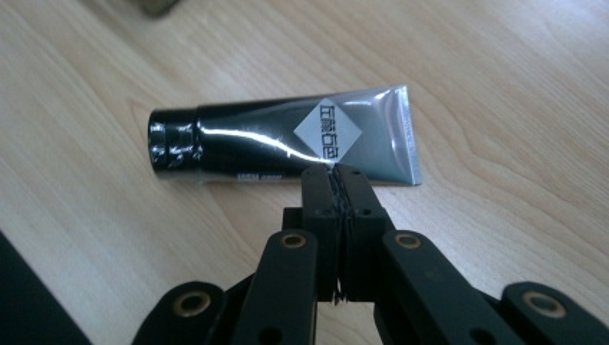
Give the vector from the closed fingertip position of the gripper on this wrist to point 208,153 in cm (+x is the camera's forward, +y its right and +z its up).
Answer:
(4.3, -5.6, 1.6)

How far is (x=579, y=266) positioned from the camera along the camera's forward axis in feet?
0.577

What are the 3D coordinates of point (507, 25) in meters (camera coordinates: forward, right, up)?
(0.210, 0.138, 0.100)

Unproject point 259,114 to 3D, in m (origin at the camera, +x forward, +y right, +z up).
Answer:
(0.161, -0.023, 0.030)

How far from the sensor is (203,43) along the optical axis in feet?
0.667

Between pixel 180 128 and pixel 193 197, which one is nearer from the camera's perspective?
pixel 180 128

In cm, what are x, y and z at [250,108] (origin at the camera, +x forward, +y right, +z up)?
(16.2, -2.8, 3.3)

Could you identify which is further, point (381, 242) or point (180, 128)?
point (180, 128)

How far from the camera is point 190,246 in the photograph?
0.571 ft

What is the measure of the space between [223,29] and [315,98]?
0.088 m

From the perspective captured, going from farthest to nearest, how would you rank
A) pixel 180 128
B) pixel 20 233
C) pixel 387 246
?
1. pixel 20 233
2. pixel 180 128
3. pixel 387 246

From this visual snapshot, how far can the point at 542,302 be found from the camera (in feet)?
0.182

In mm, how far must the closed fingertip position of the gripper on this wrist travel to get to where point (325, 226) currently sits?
36

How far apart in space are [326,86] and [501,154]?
115mm

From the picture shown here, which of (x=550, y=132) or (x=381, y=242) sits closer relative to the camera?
(x=381, y=242)

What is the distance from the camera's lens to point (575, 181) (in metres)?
0.187

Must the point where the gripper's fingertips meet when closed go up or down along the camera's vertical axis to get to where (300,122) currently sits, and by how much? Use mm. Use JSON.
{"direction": "up", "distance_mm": 32}

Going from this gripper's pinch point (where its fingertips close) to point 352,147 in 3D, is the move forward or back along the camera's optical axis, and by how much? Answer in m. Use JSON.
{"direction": "forward", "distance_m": 0.058}

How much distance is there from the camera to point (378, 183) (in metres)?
0.180

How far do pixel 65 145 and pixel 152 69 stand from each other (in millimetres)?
69

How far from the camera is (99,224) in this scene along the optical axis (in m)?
0.176

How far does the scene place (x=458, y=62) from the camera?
20.3 centimetres

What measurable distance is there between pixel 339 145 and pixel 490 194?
0.097 meters

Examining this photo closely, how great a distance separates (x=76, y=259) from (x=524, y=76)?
0.293 m

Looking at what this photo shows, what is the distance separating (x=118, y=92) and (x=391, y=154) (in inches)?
6.75

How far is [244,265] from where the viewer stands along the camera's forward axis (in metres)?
0.172

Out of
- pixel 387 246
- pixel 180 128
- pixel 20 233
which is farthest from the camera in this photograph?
pixel 20 233
